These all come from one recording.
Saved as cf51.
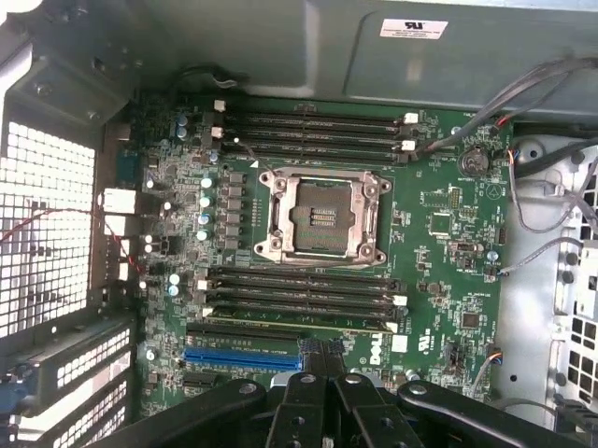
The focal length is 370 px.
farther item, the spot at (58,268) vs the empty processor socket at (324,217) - the empty processor socket at (324,217)
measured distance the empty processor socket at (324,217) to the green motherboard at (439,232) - 9.2 cm
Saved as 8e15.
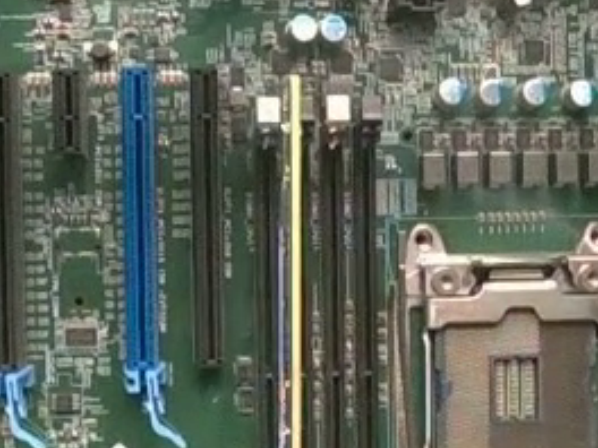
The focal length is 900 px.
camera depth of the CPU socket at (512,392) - 28.3 cm
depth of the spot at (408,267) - 28.0 cm
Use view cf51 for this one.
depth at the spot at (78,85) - 20.2 cm
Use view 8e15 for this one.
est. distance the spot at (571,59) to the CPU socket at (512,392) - 10.6 cm
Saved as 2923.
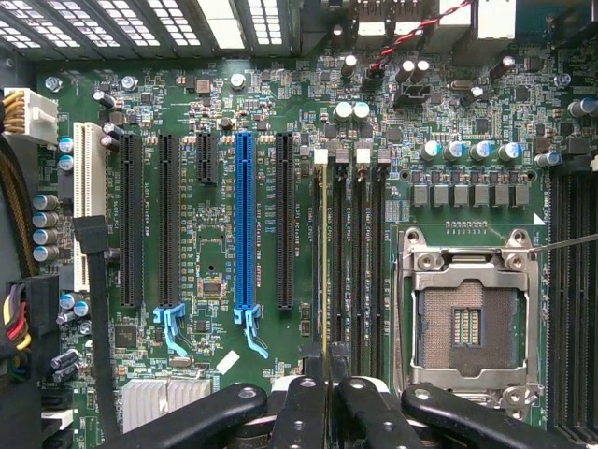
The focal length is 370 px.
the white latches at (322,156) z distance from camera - 17.7 cm
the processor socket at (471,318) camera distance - 19.4 cm
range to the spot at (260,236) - 19.8 cm
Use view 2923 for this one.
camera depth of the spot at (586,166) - 17.5 cm
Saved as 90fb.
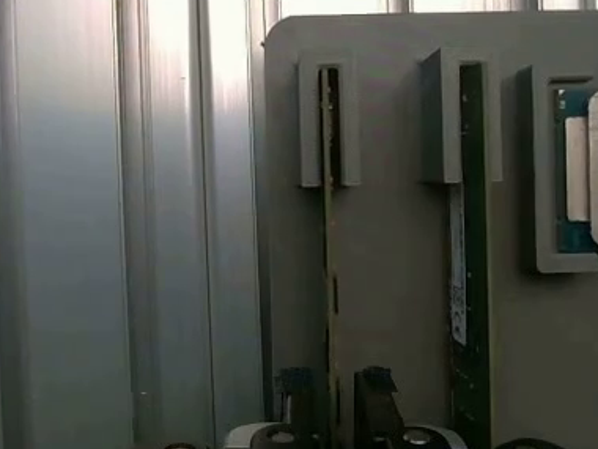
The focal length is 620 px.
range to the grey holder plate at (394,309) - 18.3 cm
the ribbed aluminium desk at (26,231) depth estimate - 18.6 cm
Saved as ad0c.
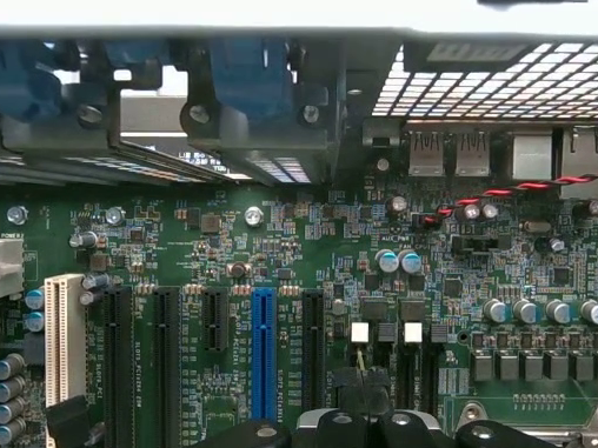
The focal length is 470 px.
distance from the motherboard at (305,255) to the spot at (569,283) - 11.3 cm
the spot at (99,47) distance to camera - 8.3 cm
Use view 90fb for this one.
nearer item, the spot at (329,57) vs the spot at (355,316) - the spot at (329,57)
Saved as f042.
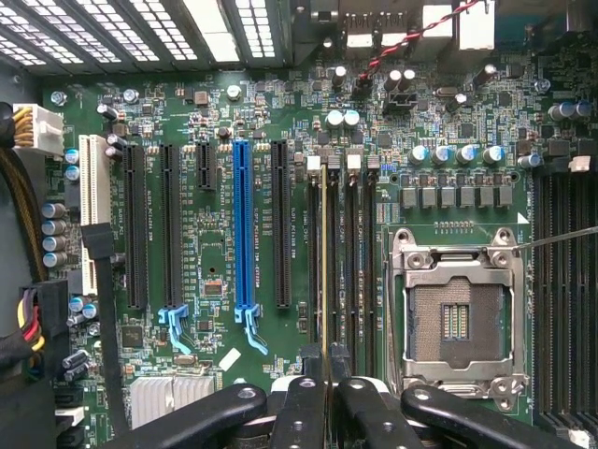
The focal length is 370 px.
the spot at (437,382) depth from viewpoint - 20.3 cm
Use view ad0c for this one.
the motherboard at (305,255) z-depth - 19.6 cm
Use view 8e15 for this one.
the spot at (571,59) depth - 28.8 cm
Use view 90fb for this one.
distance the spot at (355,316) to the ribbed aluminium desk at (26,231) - 10.2 cm
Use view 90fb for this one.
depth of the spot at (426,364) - 18.4 cm
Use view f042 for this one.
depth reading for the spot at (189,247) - 20.9 cm
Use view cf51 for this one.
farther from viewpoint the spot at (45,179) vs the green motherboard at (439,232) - the green motherboard at (439,232)
